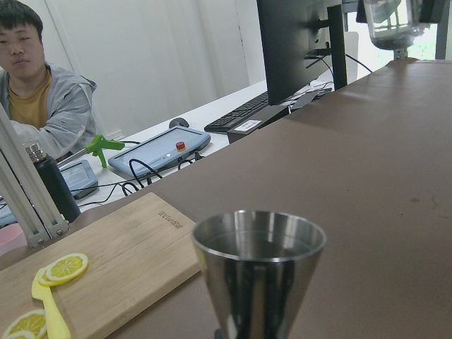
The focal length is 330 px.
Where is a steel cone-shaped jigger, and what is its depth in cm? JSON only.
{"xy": [242, 275], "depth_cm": 9.8}
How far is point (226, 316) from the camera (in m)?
0.110
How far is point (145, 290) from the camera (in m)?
0.414
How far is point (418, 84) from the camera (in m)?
0.898
